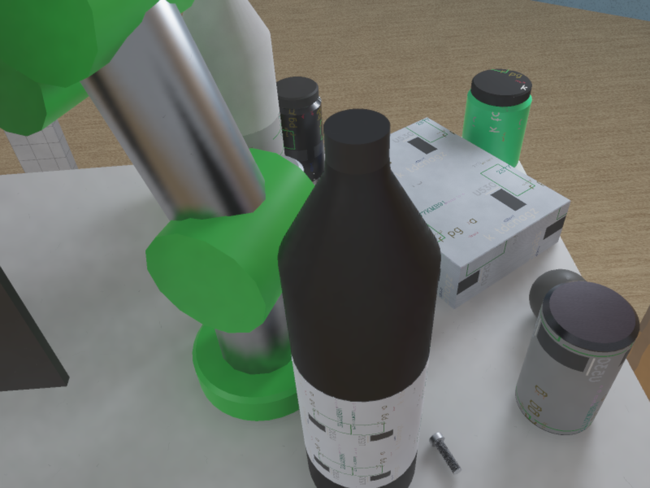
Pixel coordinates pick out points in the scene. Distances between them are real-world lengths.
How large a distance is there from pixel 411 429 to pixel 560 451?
0.164 meters

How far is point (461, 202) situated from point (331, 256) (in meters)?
0.363

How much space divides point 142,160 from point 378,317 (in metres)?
0.183

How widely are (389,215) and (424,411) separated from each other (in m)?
0.282

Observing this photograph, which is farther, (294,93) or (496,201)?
(294,93)

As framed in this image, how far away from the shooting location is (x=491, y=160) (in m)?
0.654

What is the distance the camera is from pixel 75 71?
30.6 centimetres

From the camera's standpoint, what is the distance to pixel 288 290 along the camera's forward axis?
295 millimetres

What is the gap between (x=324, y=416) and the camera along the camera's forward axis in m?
0.353

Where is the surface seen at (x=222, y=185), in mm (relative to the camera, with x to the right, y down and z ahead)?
(-67, -38, 370)

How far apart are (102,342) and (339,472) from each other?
0.293m

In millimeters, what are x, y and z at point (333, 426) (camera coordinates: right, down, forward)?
(5, 114, 355)

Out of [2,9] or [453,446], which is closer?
[2,9]

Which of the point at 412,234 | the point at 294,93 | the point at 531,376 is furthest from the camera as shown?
the point at 294,93

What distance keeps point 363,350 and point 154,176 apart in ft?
0.573

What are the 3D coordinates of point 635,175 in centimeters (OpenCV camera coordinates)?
(109.8, -24.2, 201.2)

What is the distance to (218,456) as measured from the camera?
47.3 cm

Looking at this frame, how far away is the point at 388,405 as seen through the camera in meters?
0.336

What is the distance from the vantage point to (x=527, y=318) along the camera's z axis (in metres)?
0.562

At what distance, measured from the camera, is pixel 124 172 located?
77.9cm

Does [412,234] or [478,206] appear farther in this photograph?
[478,206]

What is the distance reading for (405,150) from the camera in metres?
0.679

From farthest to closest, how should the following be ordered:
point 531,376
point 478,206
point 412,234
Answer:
point 478,206 → point 531,376 → point 412,234
